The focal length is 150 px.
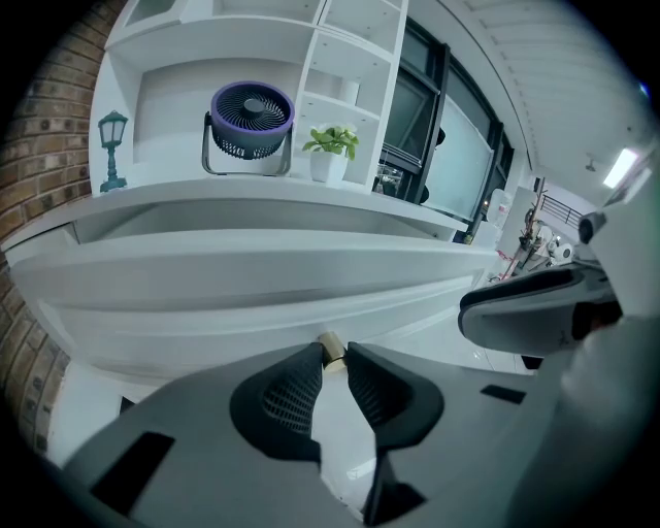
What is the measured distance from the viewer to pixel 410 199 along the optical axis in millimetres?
1369

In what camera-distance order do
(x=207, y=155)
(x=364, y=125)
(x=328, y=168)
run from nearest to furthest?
(x=207, y=155), (x=328, y=168), (x=364, y=125)

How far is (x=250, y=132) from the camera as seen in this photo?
0.180m

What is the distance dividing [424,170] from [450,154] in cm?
58.3

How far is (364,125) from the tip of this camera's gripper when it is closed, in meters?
0.661

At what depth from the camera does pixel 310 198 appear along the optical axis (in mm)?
128

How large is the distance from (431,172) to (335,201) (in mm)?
1810

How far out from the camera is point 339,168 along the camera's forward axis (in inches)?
12.66

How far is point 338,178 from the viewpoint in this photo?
1.120 feet

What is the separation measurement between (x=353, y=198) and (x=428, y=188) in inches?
70.69

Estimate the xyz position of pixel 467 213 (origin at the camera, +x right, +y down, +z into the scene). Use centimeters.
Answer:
(211.7, -81.4, 192.0)

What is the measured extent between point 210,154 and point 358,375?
0.390 m

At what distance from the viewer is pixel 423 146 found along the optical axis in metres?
1.100

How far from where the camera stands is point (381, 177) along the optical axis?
4.170 ft

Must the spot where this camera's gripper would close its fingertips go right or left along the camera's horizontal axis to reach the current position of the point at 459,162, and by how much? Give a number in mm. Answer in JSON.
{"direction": "right", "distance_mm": 1521}

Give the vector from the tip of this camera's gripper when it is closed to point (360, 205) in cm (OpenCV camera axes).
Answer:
(2.0, -11.3, 3.8)

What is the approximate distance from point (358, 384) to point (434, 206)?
81.88 inches

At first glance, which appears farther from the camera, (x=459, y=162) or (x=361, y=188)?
(x=459, y=162)

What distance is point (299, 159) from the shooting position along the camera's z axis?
375mm

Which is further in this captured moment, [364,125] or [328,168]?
[364,125]

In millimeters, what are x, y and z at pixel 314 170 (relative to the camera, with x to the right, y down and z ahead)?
(-42, -224, 331)

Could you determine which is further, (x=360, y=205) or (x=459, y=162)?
(x=459, y=162)

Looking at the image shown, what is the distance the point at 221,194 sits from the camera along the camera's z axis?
0.098 metres

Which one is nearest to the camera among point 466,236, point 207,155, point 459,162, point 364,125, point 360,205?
point 360,205

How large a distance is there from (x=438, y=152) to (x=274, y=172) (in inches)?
71.34

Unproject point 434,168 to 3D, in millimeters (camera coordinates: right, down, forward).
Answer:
(1069, -1018, 1300)
